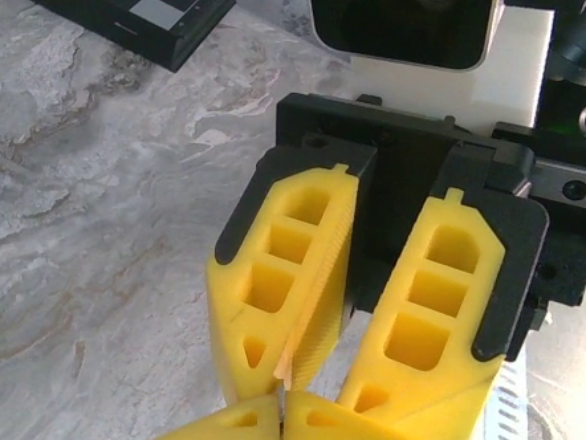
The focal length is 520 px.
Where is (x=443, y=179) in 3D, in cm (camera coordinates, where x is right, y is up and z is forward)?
(3.5, 0.9, 12.4)

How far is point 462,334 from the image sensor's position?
0.099 m

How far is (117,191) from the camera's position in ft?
1.293

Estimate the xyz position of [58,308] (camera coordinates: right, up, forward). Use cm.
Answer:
(-15.1, -5.7, 32.4)

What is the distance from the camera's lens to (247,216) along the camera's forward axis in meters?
0.125

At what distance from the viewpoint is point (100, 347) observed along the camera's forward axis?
32.0 cm

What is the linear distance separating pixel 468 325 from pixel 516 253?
2.0cm

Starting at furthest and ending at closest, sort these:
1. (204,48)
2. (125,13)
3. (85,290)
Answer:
(204,48)
(125,13)
(85,290)

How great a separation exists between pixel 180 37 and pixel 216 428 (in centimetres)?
46.4

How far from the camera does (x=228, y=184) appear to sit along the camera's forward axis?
44.4cm

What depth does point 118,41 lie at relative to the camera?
0.494 m

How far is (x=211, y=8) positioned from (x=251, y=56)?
6.5 cm

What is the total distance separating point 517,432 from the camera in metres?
0.400

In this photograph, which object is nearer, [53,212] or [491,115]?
[491,115]

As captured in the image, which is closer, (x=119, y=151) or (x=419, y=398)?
(x=419, y=398)

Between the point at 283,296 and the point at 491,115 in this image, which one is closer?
the point at 283,296

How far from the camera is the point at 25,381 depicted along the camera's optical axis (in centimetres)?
29.2

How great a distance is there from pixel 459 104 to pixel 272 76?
16.84 inches

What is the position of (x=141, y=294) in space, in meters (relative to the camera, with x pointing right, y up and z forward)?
(-0.105, -0.052, 0.352)

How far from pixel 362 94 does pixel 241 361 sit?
96 millimetres

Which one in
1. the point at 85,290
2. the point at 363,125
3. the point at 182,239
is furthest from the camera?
the point at 182,239

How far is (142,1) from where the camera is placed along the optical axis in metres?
0.489

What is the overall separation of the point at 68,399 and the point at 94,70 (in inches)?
11.80
